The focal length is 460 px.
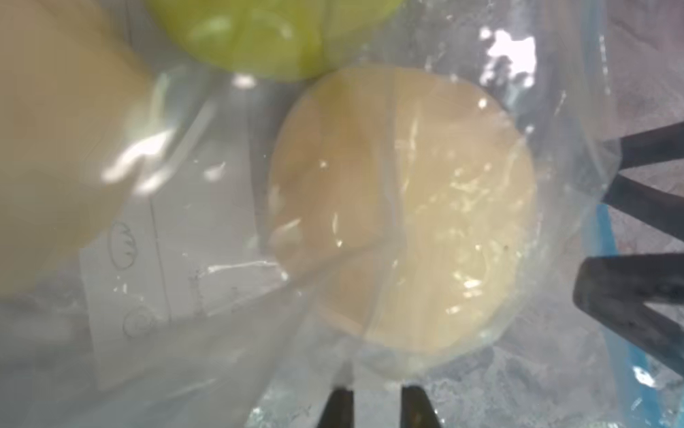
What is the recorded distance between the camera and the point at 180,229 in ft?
0.500

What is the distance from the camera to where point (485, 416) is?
0.769ft

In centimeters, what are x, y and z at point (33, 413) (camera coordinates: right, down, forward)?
(-9.4, 5.6, 16.0)

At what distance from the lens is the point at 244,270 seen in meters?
0.163

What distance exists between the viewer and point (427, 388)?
215mm

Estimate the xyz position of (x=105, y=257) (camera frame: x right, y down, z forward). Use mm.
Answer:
(-71, 11, 149)

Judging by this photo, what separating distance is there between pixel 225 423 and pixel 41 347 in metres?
0.066

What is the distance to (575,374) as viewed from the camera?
0.819ft

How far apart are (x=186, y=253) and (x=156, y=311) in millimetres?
20

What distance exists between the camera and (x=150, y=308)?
0.521 feet

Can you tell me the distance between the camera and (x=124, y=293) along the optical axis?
0.509 feet

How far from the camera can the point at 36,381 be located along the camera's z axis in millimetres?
156

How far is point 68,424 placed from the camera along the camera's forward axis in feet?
0.539

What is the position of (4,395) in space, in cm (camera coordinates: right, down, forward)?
(-10.0, 4.9, 15.5)
